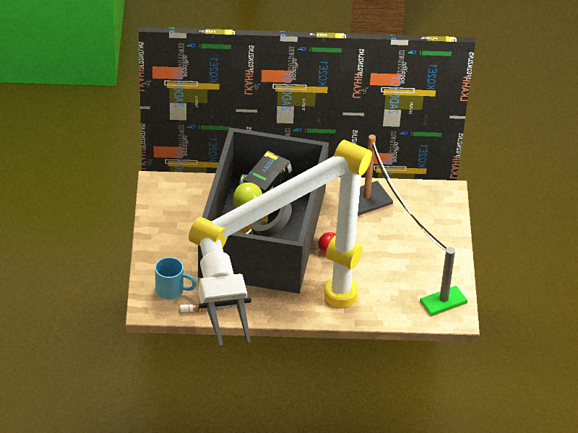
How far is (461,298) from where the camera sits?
4921 mm

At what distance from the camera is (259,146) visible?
5115mm

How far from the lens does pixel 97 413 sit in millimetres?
5598

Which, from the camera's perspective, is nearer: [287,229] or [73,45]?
[287,229]

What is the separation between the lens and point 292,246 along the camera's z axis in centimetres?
481.9

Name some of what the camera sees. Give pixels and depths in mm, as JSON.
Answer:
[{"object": "battery", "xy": [190, 308], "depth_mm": 4864}]

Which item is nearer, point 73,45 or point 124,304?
point 124,304

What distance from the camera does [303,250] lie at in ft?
15.897

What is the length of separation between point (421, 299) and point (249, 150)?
0.612 metres

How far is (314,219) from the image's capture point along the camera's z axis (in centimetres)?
501.9

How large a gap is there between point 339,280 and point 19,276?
1.446 metres

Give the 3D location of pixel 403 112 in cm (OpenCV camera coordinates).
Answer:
(31.3, -28.3, 540.7)

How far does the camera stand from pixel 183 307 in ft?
15.955

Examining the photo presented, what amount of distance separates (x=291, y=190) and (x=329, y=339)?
4.432 feet

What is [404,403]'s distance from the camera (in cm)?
566.7

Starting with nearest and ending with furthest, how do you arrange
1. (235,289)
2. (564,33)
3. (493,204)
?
(235,289) < (493,204) < (564,33)

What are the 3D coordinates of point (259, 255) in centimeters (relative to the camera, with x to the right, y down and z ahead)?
(-7.2, 9.5, 486.2)

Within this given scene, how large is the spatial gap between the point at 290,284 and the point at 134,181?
146.7 centimetres
